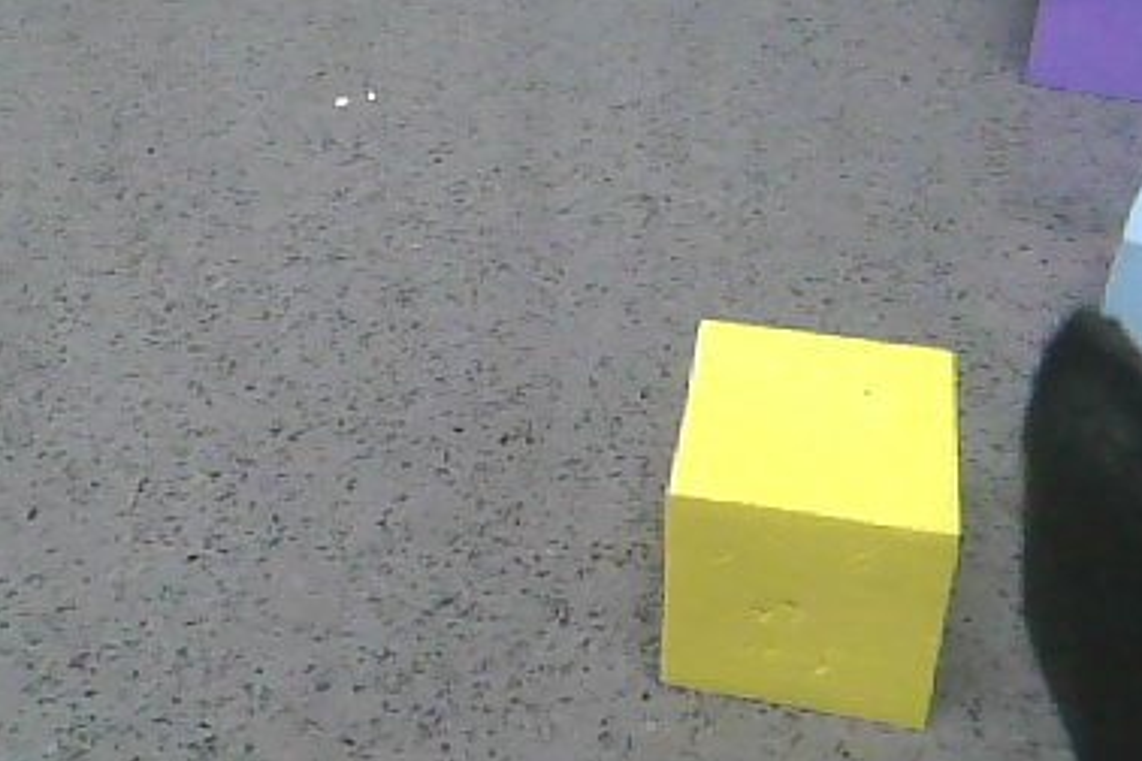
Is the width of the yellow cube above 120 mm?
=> No.
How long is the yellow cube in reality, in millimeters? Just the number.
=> 83
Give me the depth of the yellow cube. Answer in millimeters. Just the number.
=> 311
